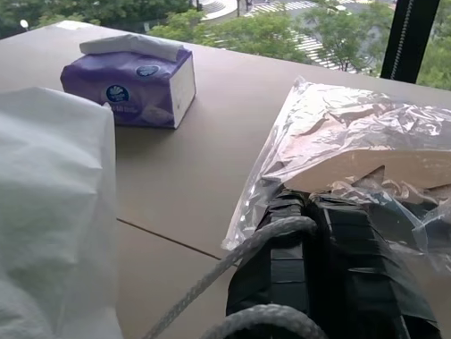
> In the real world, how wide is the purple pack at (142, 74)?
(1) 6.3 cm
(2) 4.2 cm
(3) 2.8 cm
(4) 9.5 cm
(4) 9.5 cm
